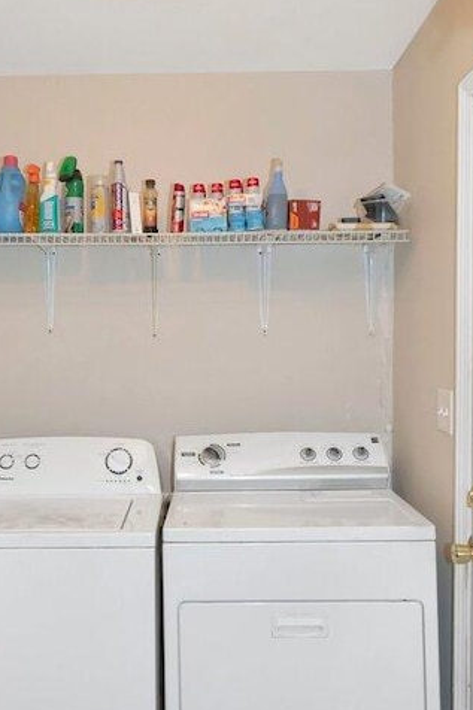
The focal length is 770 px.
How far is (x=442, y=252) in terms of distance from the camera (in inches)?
88.2

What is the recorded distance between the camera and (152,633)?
204cm

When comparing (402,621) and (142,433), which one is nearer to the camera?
(402,621)

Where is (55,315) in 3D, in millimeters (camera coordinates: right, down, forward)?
(-659, -145, 2767)

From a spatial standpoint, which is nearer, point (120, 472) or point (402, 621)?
point (402, 621)

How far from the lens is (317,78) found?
9.13 ft

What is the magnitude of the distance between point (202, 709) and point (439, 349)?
1185 mm

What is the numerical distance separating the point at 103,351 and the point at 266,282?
0.64 m

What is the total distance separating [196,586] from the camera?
205 cm

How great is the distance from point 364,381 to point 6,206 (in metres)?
1.39

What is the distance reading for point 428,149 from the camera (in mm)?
2359

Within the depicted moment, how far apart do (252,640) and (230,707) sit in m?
0.19

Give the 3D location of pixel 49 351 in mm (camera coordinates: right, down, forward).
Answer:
(-682, -14, 2772)

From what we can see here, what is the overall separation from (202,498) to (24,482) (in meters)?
0.59

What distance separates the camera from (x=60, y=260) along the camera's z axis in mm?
2752

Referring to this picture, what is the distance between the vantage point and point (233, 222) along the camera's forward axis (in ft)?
8.51

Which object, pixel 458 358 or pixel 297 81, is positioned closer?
pixel 458 358

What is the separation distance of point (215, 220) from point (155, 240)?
21 centimetres

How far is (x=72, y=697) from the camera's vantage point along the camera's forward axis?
2023 millimetres

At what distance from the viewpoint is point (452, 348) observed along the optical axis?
2.15 meters

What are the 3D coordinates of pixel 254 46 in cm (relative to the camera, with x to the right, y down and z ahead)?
(6, -102, 256)
